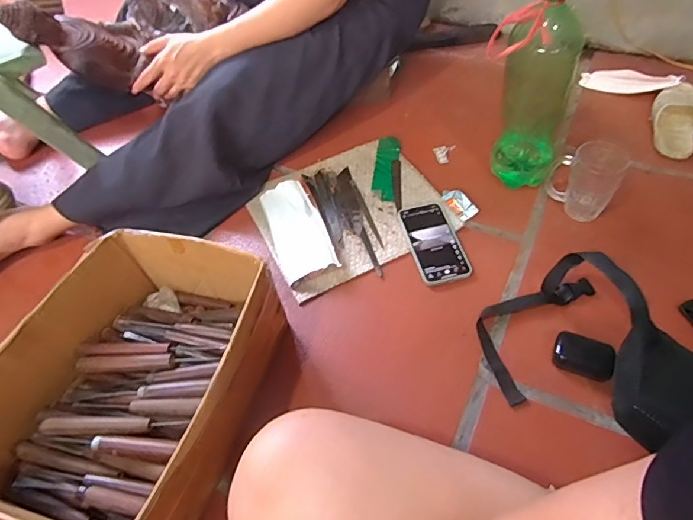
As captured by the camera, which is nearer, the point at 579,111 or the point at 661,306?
the point at 661,306

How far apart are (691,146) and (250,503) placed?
3.166ft

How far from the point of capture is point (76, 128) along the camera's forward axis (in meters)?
1.076

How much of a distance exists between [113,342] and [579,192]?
0.740 m

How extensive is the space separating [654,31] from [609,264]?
791 millimetres

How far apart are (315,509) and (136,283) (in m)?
0.477

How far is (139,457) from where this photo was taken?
0.550 meters

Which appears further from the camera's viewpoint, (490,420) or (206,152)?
(206,152)

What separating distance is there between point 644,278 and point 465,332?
31.1 cm

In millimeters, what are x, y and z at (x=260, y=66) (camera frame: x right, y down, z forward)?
(-141, -324, 797)

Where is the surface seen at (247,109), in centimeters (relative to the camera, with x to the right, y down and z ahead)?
(-16.7, -25.7, 81.8)

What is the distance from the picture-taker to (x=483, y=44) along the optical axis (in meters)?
1.134

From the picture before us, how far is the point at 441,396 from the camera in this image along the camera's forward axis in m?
0.628

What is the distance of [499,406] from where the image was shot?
603 millimetres

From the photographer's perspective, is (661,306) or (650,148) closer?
(661,306)

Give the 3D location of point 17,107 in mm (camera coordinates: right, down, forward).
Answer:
(-486, -226, 736)

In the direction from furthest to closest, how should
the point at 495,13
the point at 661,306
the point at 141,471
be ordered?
the point at 495,13 → the point at 661,306 → the point at 141,471

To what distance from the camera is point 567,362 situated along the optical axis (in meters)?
0.619

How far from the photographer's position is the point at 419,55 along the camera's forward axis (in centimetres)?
112.3

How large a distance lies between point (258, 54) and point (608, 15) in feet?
2.704

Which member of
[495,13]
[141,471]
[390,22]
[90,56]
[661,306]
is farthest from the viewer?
[495,13]

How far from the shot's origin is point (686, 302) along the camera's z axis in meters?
0.653

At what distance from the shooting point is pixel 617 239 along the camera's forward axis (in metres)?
0.750
